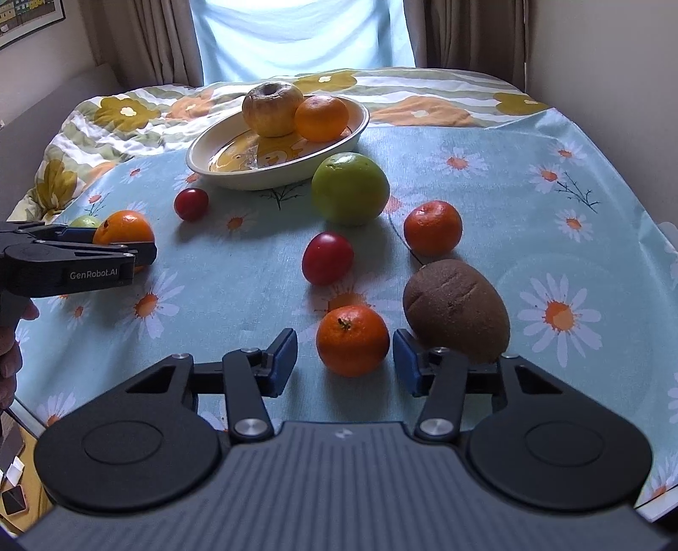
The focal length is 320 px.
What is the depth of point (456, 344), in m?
0.136
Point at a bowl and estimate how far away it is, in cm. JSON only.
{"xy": [253, 161], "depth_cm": 31.8}
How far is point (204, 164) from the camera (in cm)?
30.5
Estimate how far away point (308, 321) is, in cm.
18.5
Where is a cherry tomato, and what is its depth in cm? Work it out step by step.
Location: (328, 255)
Endpoints: (321, 285), (334, 233)
Size in pixels = sqrt((334 - 321)**2 + (285 - 233)**2) = 54 px
Real size ~ 3.3 cm
Depth = focal length * real size / size in pixels = 320 * 3.3 / 54 = 19.6 cm
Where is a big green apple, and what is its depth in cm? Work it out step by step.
Location: (349, 186)
Endpoints: (311, 189), (389, 189)
Size in pixels = 389 - 311 = 78 px
Real size ~ 5.5 cm
Depth = focal length * real size / size in pixels = 320 * 5.5 / 78 = 22.6 cm
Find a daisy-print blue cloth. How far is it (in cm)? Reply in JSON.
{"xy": [582, 270], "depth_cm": 18.1}
